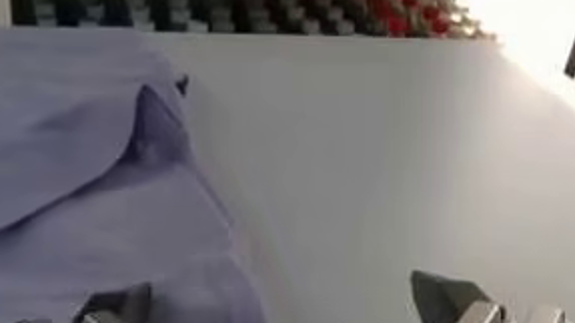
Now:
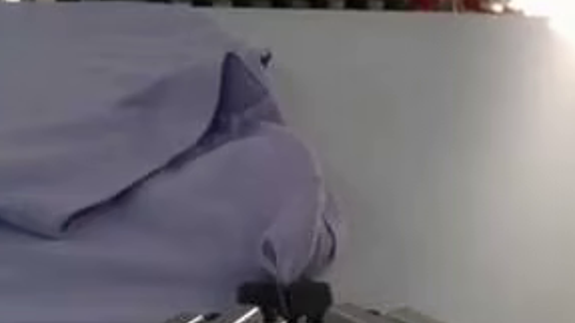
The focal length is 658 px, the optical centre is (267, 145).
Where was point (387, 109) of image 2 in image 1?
[337, 141]
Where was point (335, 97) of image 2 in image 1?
[284, 128]
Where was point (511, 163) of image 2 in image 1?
[458, 200]
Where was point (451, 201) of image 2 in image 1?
[397, 243]
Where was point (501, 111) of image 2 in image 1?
[451, 143]
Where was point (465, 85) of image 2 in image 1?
[416, 114]
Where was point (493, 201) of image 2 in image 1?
[439, 243]
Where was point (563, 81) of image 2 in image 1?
[513, 110]
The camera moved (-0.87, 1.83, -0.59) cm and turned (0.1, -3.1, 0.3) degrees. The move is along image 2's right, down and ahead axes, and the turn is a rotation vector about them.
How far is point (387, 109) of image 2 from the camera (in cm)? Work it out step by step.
Match in image 1: (337, 141)
Lens distortion: small
Without the rotation = (337, 141) rotated by (-0.1, 3.1, -0.3) degrees = (373, 142)
Disparity in y = 142 - 109 = 33 px
Pixels from centre = 142 - 145 = -3 px
Depth = (focal length * move down - pixels from centre * move ahead) / disparity = (658 * 1.83 - (-3) * (-0.59)) / 33 = (1204.14 - 1.77) / 33 = 1202.37 / 33 = 36.4 cm
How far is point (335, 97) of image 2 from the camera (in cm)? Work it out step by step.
Match in image 1: (284, 128)
Lens distortion: small
Without the rotation = (284, 128) rotated by (-0.1, 3.1, -0.3) degrees = (320, 129)
Disparity in y = 129 - 97 = 32 px
Pixels from centre = 129 - 145 = -16 px
Depth = (focal length * move down - pixels from centre * move ahead) / disparity = (658 * 1.83 - (-16) * (-0.59)) / 32 = (1204.14 - 9.44) / 32 = 1194.7 / 32 = 37.3 cm
